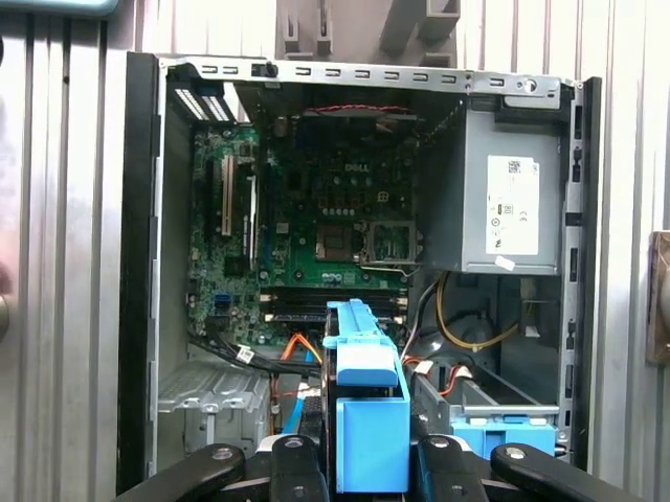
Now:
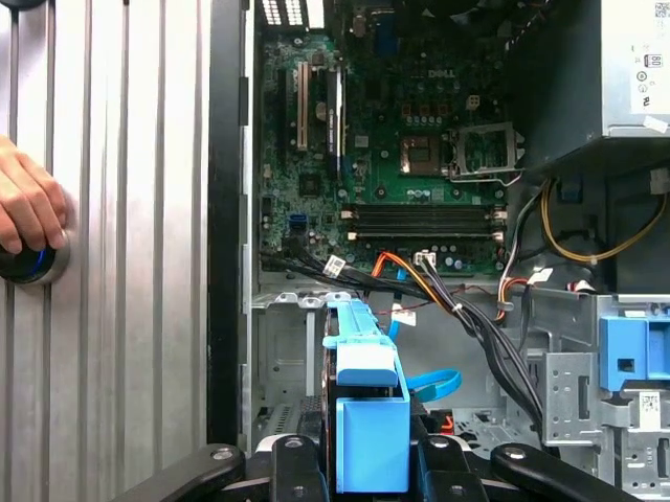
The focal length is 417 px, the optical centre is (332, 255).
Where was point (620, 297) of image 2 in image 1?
[467, 408]
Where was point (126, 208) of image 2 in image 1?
[64, 279]
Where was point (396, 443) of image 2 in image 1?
moved
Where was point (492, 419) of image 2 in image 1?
hidden
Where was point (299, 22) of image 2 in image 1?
[226, 119]
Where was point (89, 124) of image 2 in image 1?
[29, 199]
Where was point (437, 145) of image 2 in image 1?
[349, 234]
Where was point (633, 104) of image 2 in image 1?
[488, 245]
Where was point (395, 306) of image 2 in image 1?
[301, 386]
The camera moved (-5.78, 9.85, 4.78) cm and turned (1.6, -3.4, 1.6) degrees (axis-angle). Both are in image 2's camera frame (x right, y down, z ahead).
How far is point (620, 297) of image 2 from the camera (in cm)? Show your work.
In image 1: (467, 408)
Lens distortion: small
With the camera's turn undone = (467, 408) rotated by (-1.6, 3.4, -1.6) degrees = (501, 421)
Parallax in y = 421 - 297 = 124 px
Pixels from centre = 421 - 255 = 166 px
Depth = (focal length * move down - pixels from centre * move ahead) / parallax = (417 * 9.85 - 166 * 4.78) / 124 = (4107.45 - 793.48) / 124 = 3313.97 / 124 = 26.7 cm
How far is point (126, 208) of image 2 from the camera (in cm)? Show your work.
In image 1: (64, 279)
Lens distortion: small
With the camera's turn undone = (64, 279) rotated by (-1.6, 3.4, -1.6) degrees = (98, 297)
Parallax in y = 297 - 208 = 89 px
Pixels from centre = 297 - 255 = 42 px
Depth = (focal length * move down - pixels from centre * move ahead) / parallax = (417 * 9.85 - 42 * 4.78) / 89 = (4107.45 - 200.76) / 89 = 3906.69 / 89 = 43.9 cm
